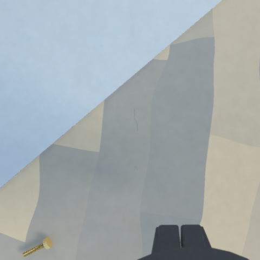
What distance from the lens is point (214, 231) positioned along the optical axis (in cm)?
19.4

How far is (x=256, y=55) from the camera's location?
0.189 m

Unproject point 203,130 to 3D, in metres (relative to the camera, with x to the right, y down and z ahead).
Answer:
(0.048, 0.000, 0.194)

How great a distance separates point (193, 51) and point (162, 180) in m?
0.087

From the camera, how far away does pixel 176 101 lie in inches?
7.69

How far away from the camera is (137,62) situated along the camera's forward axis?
0.197m

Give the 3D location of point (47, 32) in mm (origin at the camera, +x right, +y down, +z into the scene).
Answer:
(-53, -64, 204)

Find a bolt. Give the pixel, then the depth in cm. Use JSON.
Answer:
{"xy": [45, 244], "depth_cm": 20.0}

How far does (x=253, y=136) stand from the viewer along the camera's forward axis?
0.190 meters

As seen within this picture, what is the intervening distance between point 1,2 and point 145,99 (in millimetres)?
114

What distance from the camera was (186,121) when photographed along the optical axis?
19.5cm

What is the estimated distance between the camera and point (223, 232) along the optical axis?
19.3 cm

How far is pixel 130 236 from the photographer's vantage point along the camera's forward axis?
201 millimetres
